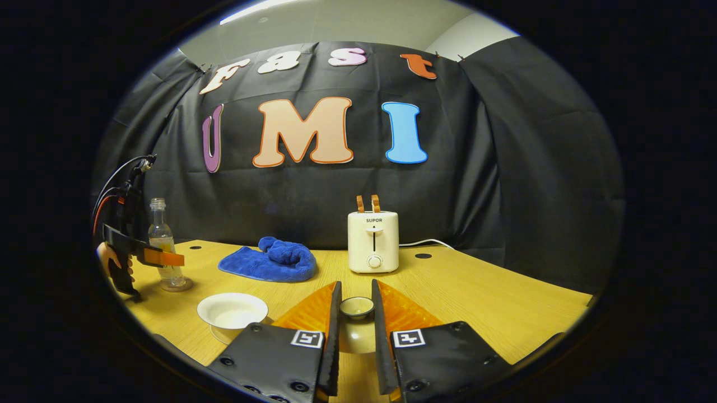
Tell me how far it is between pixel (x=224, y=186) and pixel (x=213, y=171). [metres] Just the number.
0.101

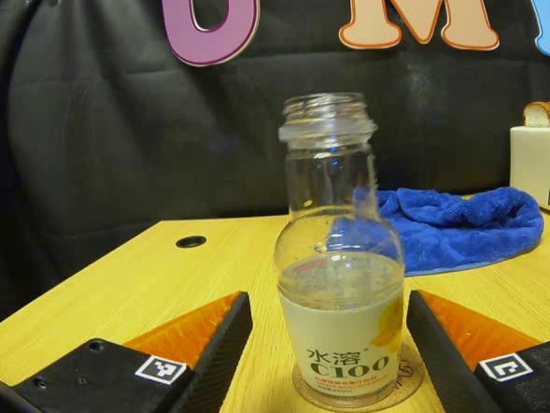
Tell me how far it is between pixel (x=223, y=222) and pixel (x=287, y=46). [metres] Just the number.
0.380

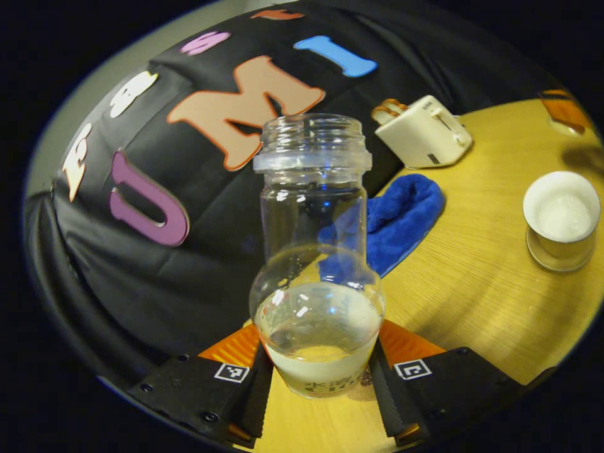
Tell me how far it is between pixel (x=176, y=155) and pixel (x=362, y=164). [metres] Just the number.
0.520

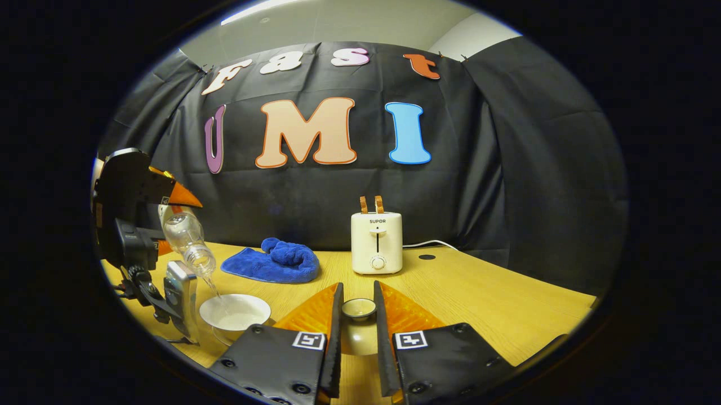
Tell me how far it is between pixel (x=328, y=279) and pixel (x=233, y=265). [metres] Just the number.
0.299

